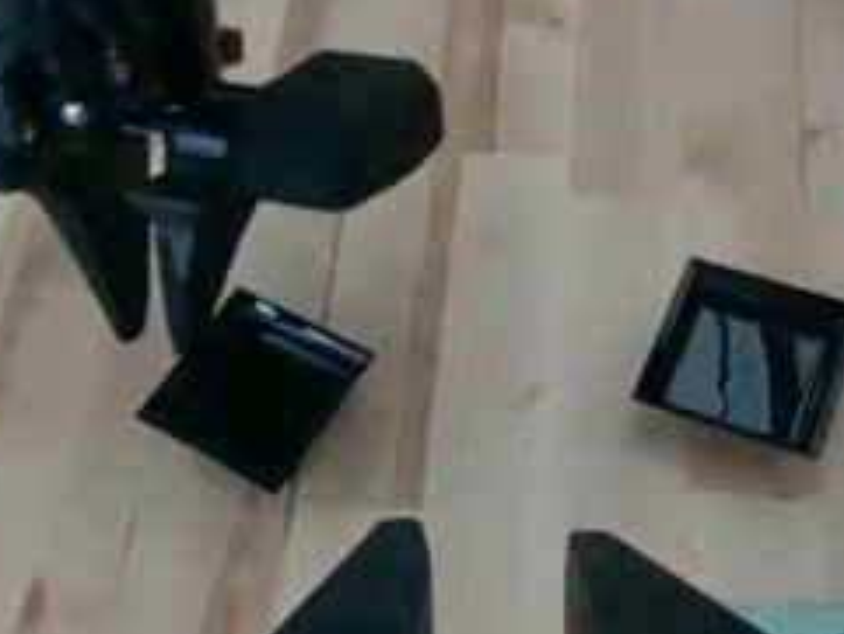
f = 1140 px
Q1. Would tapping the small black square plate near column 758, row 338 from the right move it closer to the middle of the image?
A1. yes

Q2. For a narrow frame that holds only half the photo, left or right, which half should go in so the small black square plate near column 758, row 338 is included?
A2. right

